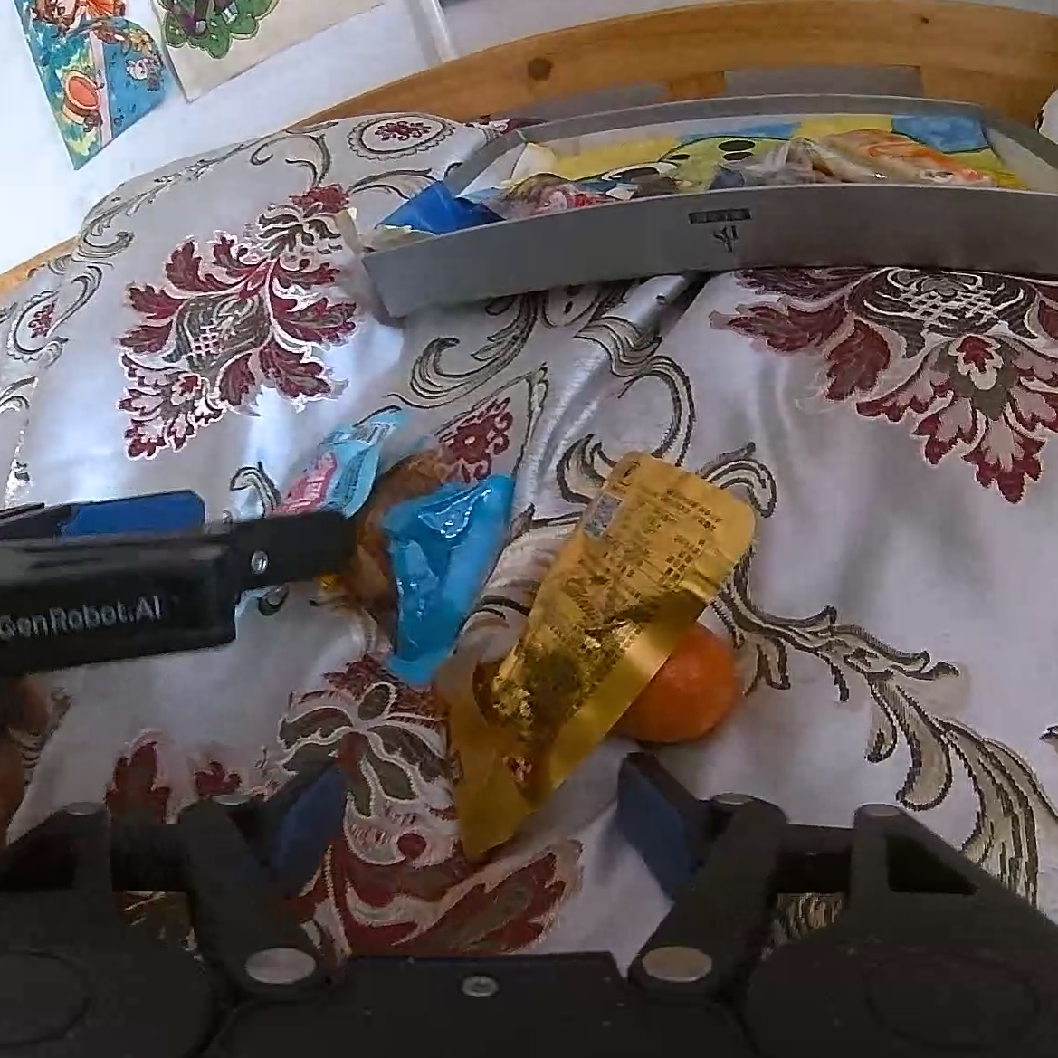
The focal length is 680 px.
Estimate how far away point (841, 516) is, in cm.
17.3
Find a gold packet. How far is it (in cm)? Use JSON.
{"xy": [661, 537], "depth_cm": 15.3}
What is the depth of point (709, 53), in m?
0.32
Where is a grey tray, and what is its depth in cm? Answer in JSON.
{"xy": [454, 271], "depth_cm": 27.6}
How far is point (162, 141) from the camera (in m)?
0.57
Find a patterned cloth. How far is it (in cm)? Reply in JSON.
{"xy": [957, 610], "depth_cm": 14.6}
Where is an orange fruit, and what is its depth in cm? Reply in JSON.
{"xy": [686, 700], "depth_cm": 15.6}
